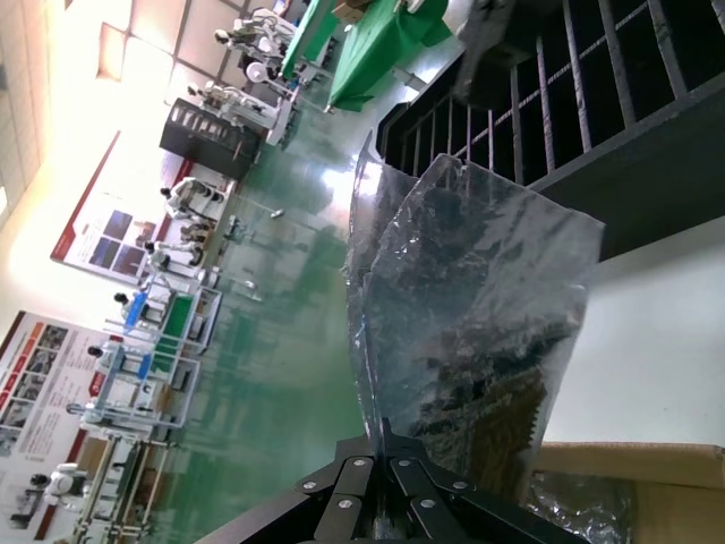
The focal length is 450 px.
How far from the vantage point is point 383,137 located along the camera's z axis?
737 millimetres

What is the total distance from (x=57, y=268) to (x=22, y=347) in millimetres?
1179

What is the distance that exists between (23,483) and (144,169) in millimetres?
4663

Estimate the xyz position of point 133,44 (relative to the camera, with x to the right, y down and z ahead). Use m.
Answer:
(-3.457, -3.434, 6.713)

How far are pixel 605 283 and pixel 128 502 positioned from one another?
20.340 ft

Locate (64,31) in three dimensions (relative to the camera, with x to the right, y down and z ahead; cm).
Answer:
(-398.0, -321.3, 592.1)

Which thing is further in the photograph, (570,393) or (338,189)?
(338,189)

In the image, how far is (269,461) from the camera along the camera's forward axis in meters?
3.12

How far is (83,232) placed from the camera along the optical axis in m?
6.64

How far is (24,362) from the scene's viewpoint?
232.09 inches

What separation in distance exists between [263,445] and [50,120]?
5.98m

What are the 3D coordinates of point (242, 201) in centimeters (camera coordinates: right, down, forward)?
(-199.1, -117.3, 759.7)

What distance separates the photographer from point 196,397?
585.9cm

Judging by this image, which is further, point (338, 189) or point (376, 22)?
point (338, 189)

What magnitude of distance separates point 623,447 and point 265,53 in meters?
6.34

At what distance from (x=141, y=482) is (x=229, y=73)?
5912 mm

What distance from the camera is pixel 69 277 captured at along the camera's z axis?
253.08 inches

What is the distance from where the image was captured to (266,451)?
3229 mm

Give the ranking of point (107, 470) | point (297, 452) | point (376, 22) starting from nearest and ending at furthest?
point (376, 22)
point (297, 452)
point (107, 470)

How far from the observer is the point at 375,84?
6.543 feet

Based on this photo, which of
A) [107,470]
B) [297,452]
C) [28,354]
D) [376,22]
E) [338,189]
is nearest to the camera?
[376,22]

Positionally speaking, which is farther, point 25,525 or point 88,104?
point 88,104

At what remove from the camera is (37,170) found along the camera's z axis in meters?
6.59
